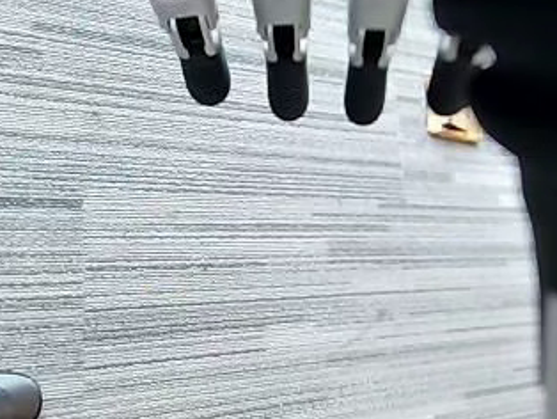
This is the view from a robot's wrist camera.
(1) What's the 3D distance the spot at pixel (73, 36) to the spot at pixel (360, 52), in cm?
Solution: 65.8
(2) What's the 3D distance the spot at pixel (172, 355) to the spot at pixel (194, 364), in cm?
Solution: 2.8
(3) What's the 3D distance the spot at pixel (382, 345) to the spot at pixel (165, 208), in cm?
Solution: 36.0
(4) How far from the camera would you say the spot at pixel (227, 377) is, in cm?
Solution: 70.8
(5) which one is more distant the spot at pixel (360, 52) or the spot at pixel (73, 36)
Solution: spot at pixel (73, 36)
